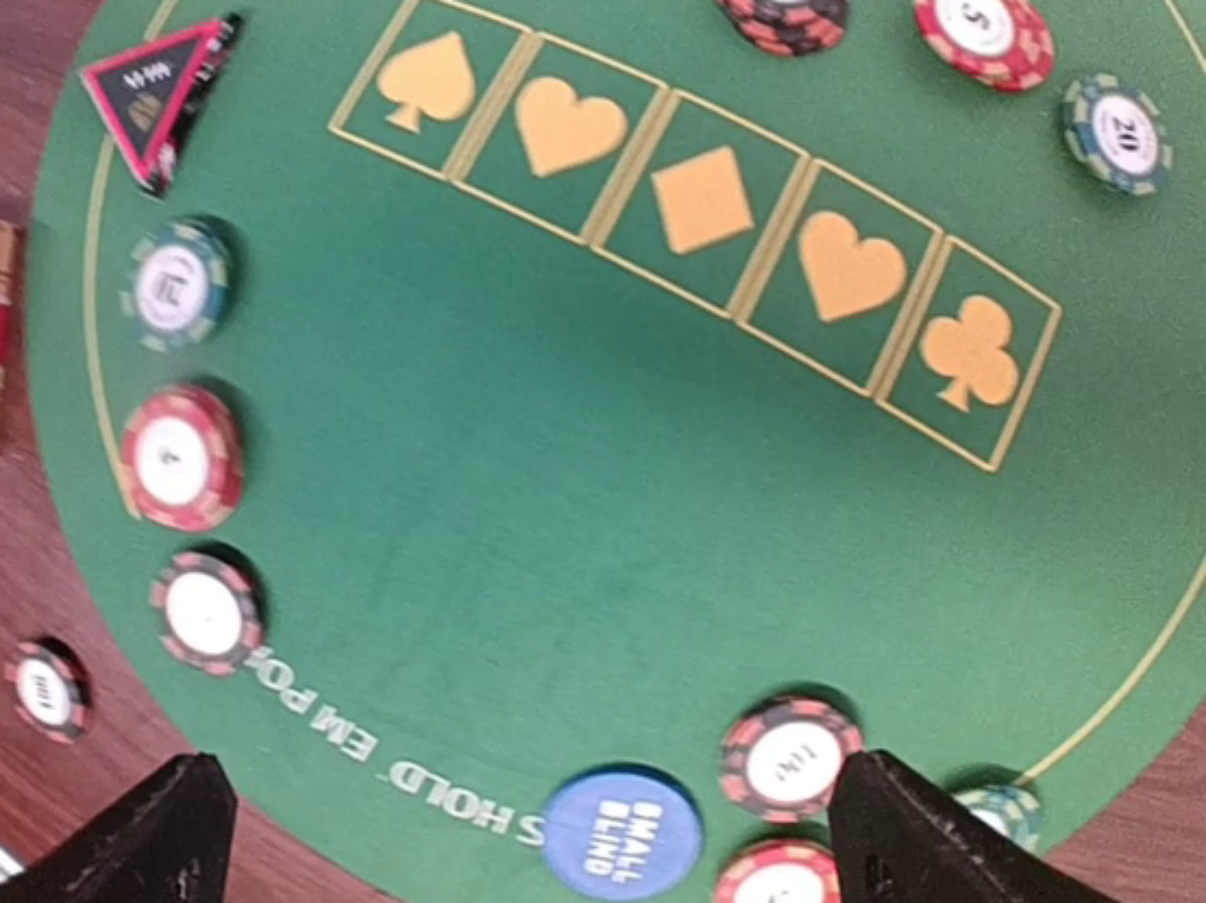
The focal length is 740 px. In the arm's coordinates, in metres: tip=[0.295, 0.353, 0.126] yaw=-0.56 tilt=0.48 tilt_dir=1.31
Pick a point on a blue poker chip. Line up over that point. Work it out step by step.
Blue poker chip: pixel (623, 830)
Spot straight below the gripper: (591, 625)
Gap right in the image ≈ 0.010 m
Gap up in the image ≈ -0.065 m
Image right, in the arm's axes = (cos(yaw), sin(yaw)) = (cos(-0.56), sin(-0.56)) = (0.847, -0.531)
Image up, in the arm's axes = (-sin(yaw), cos(yaw)) = (0.531, 0.847)
Move = gap right · image right + gap up · image up = 0.010 · (0.847, -0.531) + (-0.065) · (0.531, 0.847) = (-0.026, -0.060) m
Goal = tip + move = (0.295, 0.353) + (-0.026, -0.060) = (0.269, 0.293) m
Length of the move = √((-0.026)² + (-0.060)²) = 0.065 m
Lined up before moving (within 0.02 m)? 0.065 ≥ 0.02, so no
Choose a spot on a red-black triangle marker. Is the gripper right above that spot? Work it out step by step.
Red-black triangle marker: pixel (149, 90)
Spot straight below the gripper: (591, 625)
Gap right in the image ≈ -0.142 m
Gap up in the image ≈ 0.174 m
Image right, in the arm's axes = (cos(yaw), sin(yaw)) = (cos(-0.56), sin(-0.56)) = (0.847, -0.531)
Image up, in the arm's axes = (-sin(yaw), cos(yaw)) = (0.531, 0.847)
Move = gap right · image right + gap up · image up = -0.142 · (0.847, -0.531) + 0.174 · (0.531, 0.847) = (-0.028, 0.223) m
Goal = tip + move = (0.295, 0.353) + (-0.028, 0.223) = (0.267, 0.576) m
Length of the move = √((-0.028)² + 0.223²) = 0.225 m
Lined up (within 0.02 m)? 0.225 ≥ 0.02, so no
